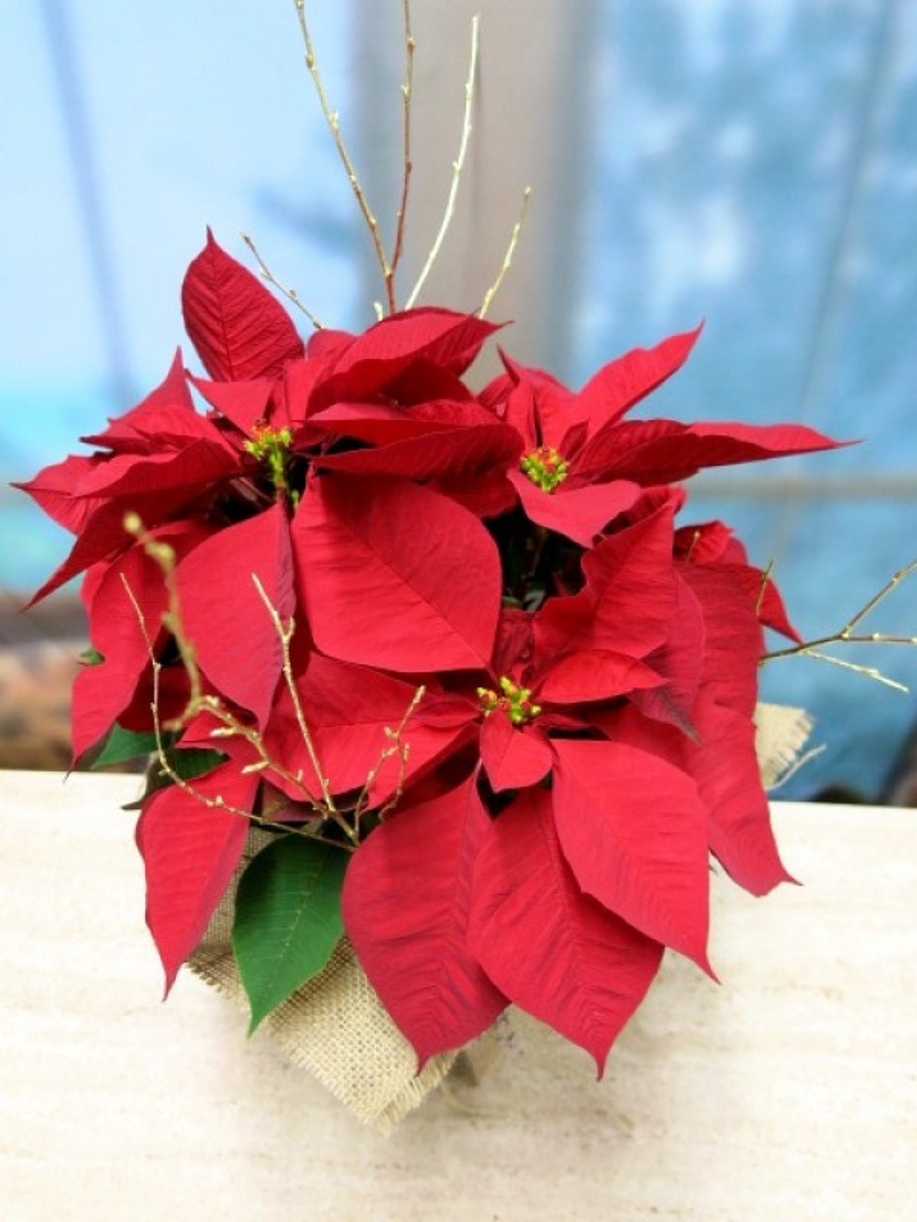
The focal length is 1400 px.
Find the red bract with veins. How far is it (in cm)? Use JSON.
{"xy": [612, 446], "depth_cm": 63.4}
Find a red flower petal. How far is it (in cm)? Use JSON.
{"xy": [554, 934], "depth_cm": 57.4}
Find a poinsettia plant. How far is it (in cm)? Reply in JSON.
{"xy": [422, 659], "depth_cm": 58.5}
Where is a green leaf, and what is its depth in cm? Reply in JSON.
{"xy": [286, 918], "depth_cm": 61.9}
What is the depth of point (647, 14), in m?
0.90
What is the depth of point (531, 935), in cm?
57.4
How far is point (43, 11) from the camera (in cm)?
91.8
